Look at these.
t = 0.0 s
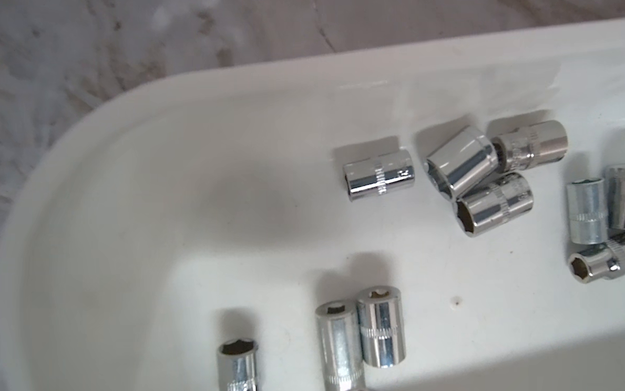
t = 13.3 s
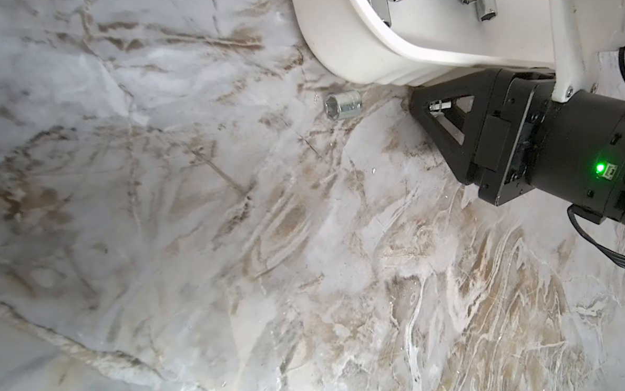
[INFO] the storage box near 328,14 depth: 188 mm
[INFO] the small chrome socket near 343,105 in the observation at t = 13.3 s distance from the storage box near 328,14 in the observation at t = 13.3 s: 50 mm
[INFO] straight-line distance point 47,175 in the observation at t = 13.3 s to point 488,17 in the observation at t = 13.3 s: 338 mm
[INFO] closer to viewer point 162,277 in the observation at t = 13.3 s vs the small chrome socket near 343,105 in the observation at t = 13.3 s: Point 162,277 in the observation at t = 13.3 s
